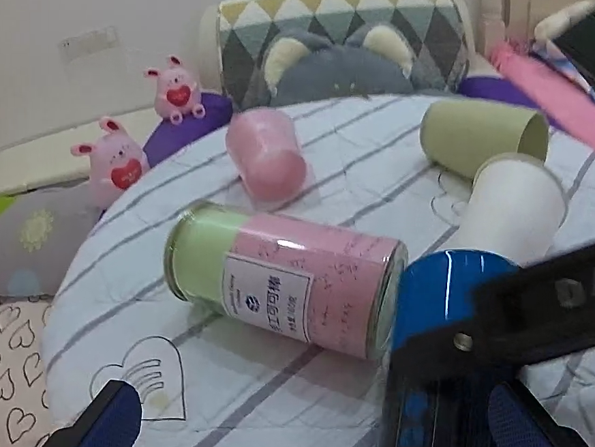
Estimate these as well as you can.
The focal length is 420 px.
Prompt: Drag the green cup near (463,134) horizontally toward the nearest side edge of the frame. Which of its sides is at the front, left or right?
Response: right

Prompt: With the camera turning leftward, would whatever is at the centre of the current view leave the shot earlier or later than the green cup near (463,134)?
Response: later

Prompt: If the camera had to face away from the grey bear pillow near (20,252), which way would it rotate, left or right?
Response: right

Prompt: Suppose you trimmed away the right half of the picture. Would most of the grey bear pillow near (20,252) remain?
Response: yes

